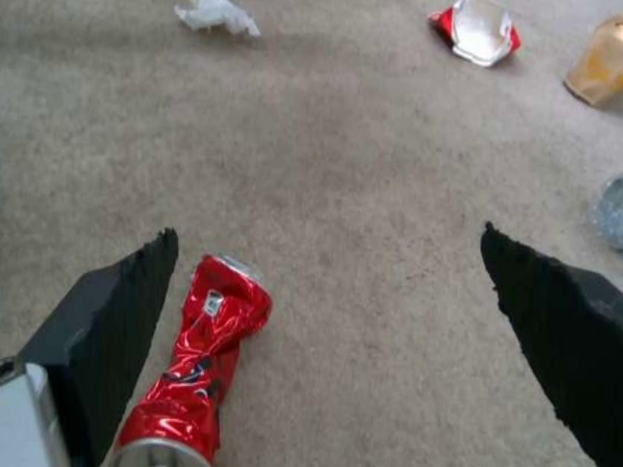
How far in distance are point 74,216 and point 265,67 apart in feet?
0.969

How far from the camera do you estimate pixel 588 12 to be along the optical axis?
0.965 meters

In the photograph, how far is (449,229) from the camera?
39.0 cm

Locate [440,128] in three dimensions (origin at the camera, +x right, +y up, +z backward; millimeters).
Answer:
(174, 107, -502)

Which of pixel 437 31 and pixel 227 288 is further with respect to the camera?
pixel 437 31

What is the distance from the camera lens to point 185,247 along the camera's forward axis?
313 millimetres

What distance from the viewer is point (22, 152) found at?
0.339 metres

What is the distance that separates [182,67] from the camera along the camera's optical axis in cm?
47.4

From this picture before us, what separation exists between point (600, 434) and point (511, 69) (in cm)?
69.9

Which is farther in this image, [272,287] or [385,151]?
[385,151]

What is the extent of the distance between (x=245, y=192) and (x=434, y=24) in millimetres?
522

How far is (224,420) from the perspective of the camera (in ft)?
0.789

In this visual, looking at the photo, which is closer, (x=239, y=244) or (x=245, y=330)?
(x=245, y=330)

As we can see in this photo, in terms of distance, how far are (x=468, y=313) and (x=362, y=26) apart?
45.9 cm

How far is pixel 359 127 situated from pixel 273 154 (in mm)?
126

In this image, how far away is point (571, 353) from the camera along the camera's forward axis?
8.8cm

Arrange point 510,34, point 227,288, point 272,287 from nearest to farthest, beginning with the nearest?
point 227,288 → point 272,287 → point 510,34

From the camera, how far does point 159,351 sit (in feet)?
0.840

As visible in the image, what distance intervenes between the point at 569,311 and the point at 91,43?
0.554 metres

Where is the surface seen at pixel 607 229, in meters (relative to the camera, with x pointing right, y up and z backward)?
(0.326, 0.003, -0.411)

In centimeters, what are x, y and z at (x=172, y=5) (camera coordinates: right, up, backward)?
(-22.0, 27.0, -57.3)

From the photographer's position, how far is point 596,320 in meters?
0.081

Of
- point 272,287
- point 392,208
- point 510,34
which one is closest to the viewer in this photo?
point 272,287
